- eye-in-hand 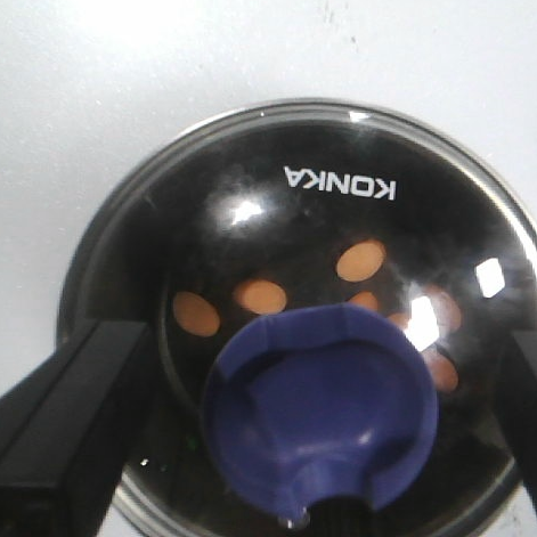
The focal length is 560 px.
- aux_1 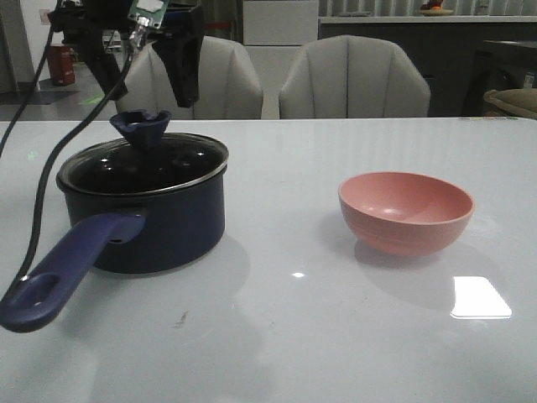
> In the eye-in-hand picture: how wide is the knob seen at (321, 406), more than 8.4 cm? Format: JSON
{"result": false}
